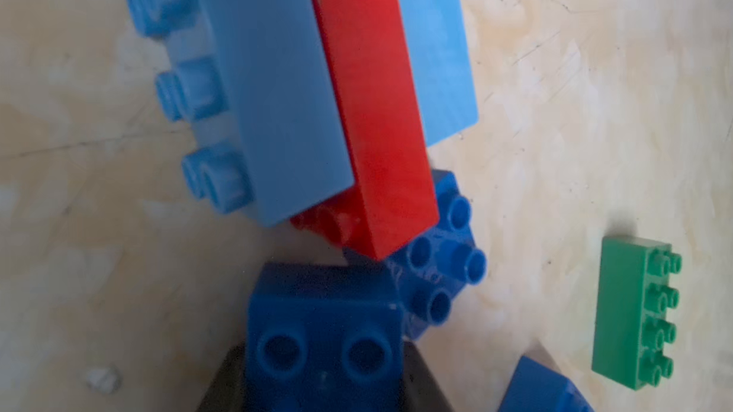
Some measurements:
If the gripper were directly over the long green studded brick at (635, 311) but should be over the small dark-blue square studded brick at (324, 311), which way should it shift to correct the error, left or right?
left
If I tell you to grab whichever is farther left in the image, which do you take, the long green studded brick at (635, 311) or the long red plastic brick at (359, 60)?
the long red plastic brick
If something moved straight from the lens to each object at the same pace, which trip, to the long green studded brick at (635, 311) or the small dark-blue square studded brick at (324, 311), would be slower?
the long green studded brick
